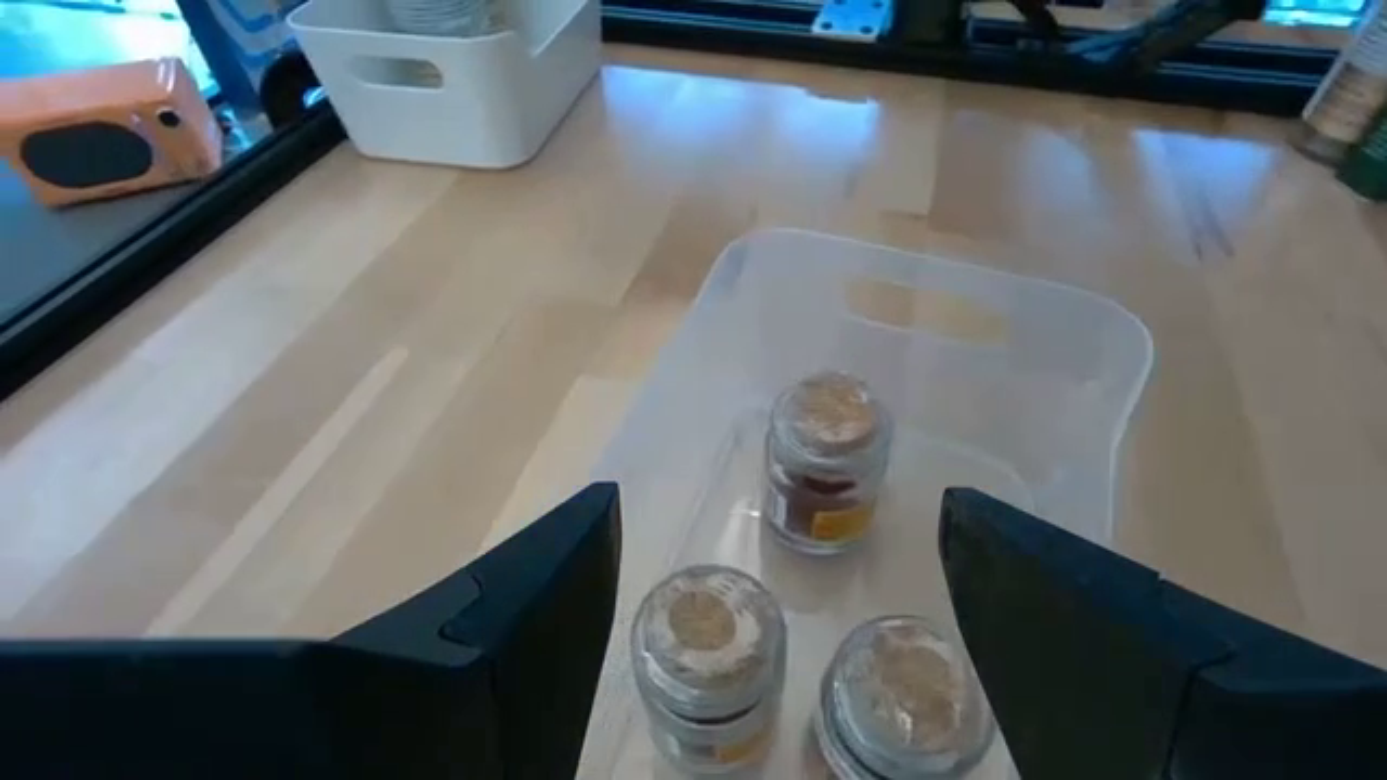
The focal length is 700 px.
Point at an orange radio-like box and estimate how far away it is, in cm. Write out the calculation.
Pixel: (109, 128)
Edge pixels: (99, 67), (118, 193)
Size in the image = sqrt((118 - 99)^2 + (193 - 67)^2) = 127 px
Physical size ≈ 38.8 cm
Depth = focal length * physical size / size in the image = 700 * 38.8 / 127 = 213.9 cm
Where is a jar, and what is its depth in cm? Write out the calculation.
Pixel: (709, 620)
Edge pixels: (633, 669), (783, 669)
Size in the image = 783 - 633 = 150 px
Physical size ≈ 3.6 cm
Depth = focal length * physical size / size in the image = 700 * 3.6 / 150 = 16.8 cm
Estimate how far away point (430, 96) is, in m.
0.403
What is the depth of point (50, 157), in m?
1.953
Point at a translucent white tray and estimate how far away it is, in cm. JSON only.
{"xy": [937, 347], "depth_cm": 32.5}
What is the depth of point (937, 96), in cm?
49.6
